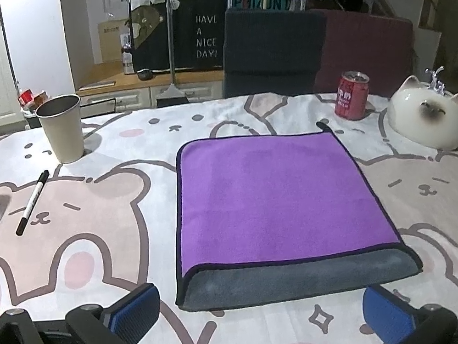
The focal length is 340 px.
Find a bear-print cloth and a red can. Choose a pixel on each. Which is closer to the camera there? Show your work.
Bear-print cloth: at (79, 241), depth: about 40.9 cm
Red can: at (352, 96), depth: about 64.7 cm
Compare the depths: 40.9 < 64.7
Closer to the camera: bear-print cloth
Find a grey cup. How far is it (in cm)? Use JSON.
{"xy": [61, 128], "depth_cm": 48.4}
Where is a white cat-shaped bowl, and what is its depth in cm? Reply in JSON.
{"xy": [430, 119], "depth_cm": 59.4}
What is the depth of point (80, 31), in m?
1.90
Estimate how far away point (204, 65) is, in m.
2.07
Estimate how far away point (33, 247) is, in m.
0.39
